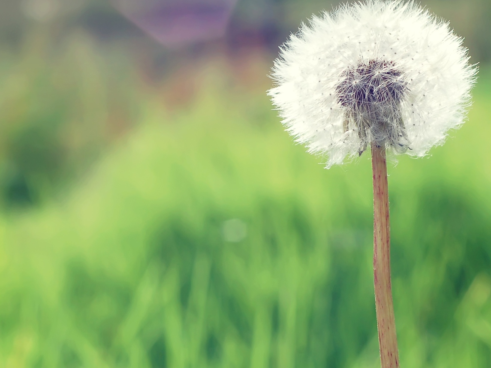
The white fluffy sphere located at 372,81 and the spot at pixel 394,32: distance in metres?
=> The direct distance between the white fluffy sphere located at 372,81 and the spot at pixel 394,32 works out to 0.012 meters.
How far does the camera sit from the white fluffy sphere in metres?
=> The camera sees the white fluffy sphere at a depth of 0.140 meters.
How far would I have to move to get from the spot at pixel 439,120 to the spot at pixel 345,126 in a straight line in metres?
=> Straight-line distance, the spot at pixel 439,120 to the spot at pixel 345,126: 0.020 meters.
